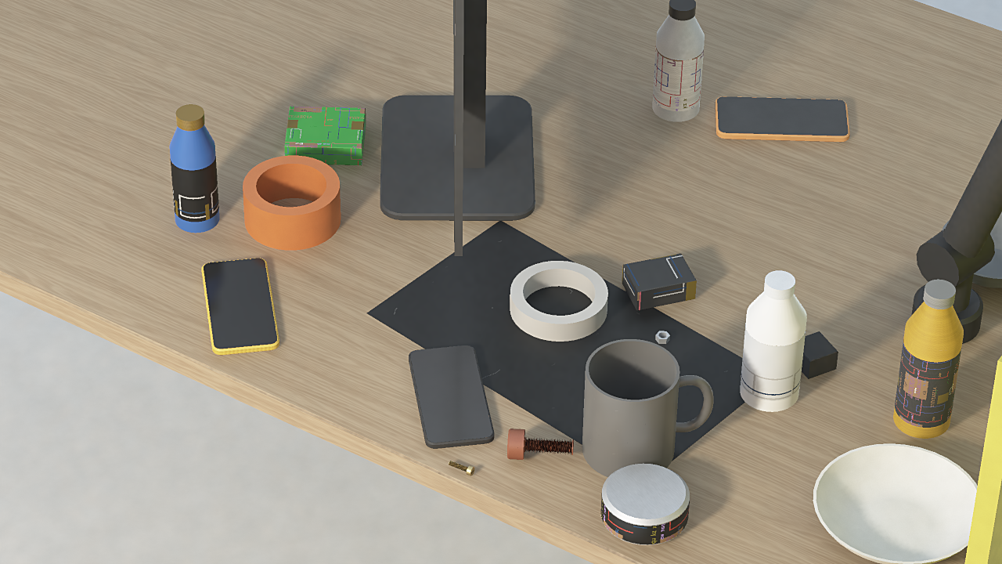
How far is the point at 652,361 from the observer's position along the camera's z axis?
2.899 m

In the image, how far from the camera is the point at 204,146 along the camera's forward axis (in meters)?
3.115

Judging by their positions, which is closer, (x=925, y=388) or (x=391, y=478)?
(x=925, y=388)

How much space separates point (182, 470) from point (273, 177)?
0.850 meters

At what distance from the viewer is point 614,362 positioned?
290.4cm

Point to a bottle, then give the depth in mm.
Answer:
(773, 345), 2913 mm

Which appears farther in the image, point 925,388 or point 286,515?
point 286,515

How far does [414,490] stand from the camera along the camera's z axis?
3.920 meters

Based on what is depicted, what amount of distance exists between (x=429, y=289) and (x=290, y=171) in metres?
0.221

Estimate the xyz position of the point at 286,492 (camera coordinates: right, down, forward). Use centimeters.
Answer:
(-28.5, 28.0, 391.4)

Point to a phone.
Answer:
(782, 119)

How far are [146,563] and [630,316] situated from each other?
0.998 meters

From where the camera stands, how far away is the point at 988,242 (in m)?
3.004

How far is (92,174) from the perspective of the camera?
10.675 ft

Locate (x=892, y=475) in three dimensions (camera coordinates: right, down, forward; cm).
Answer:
(38.4, 19.0, 288.4)

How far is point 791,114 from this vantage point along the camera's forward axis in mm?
3341

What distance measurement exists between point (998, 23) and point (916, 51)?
4.462 ft

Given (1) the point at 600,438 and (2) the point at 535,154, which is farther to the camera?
(2) the point at 535,154

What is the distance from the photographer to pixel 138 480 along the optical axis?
392.8 cm
